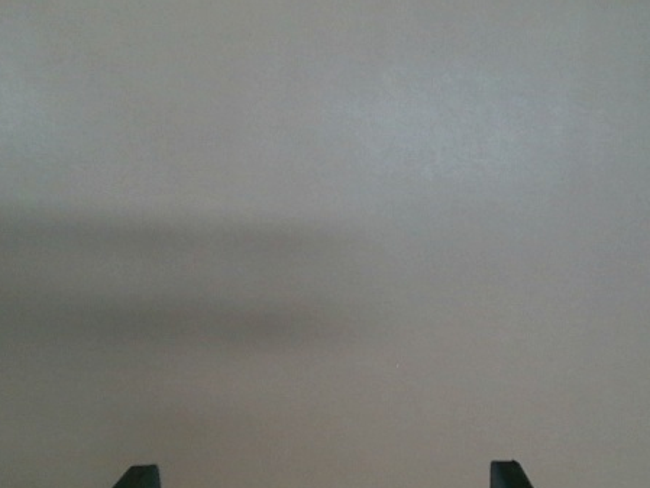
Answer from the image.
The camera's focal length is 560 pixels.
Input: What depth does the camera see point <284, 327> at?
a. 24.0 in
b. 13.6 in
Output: a. 24.0 in
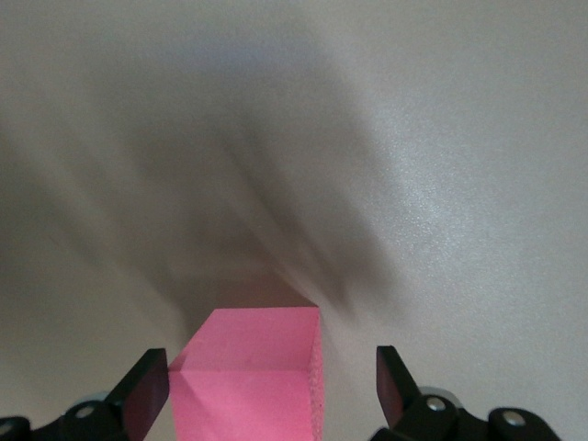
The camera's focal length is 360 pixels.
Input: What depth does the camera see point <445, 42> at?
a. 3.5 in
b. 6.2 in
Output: b. 6.2 in
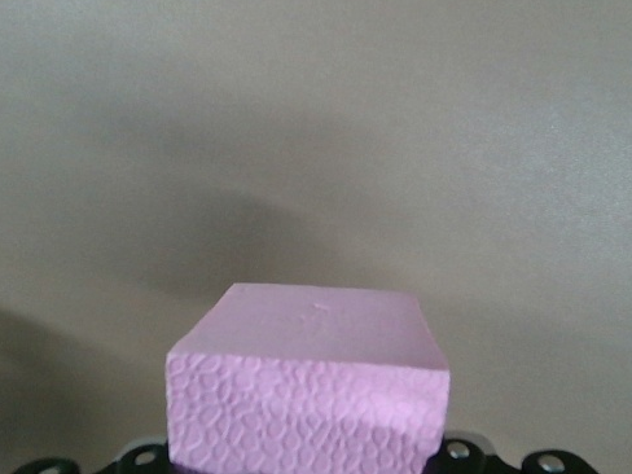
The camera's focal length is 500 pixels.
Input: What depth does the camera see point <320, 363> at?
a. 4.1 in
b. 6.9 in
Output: a. 4.1 in
